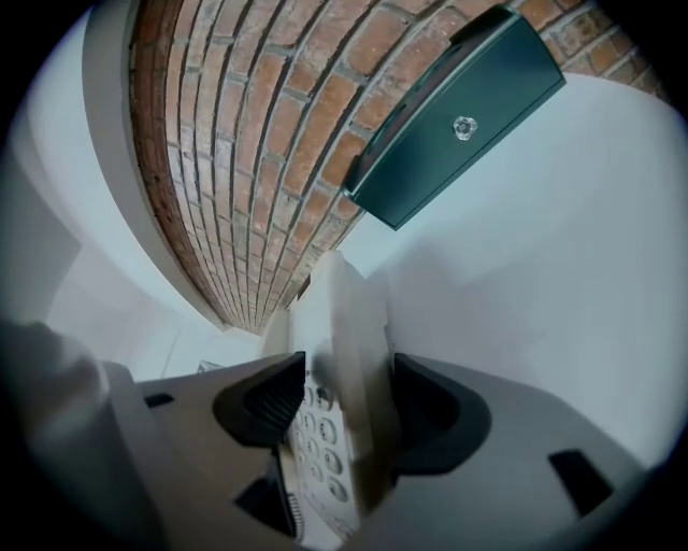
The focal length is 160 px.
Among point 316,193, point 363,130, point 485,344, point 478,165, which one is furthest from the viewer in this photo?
point 316,193

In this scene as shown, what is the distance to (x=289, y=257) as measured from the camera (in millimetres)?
508

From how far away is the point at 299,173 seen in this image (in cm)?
28.0

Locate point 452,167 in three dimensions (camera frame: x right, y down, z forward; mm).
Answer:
(93, -94, 113)

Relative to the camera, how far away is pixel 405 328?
0.391ft

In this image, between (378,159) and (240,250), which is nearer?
(378,159)

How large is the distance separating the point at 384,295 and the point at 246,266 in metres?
0.630

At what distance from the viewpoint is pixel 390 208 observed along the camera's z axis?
0.531 ft

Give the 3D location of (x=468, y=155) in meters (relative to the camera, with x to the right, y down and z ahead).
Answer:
(0.103, -0.101, 0.100)

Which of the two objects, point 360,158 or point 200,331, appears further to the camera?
point 200,331

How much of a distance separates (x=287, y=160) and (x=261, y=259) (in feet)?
1.249

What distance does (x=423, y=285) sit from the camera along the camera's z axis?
0.121 metres

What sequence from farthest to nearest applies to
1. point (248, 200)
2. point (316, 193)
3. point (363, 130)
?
point (248, 200), point (316, 193), point (363, 130)

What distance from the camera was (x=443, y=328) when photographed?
3.57 inches

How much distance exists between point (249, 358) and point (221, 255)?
8.052ft

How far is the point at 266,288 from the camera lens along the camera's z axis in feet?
2.443

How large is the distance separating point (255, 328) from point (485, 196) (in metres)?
2.214

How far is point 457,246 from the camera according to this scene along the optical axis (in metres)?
0.102

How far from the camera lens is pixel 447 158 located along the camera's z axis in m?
0.109

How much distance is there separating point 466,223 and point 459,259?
3.0 centimetres

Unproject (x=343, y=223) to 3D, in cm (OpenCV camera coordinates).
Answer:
(-0.7, -11.8, 36.5)

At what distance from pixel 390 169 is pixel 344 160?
6.48 inches

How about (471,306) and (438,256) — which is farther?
(438,256)
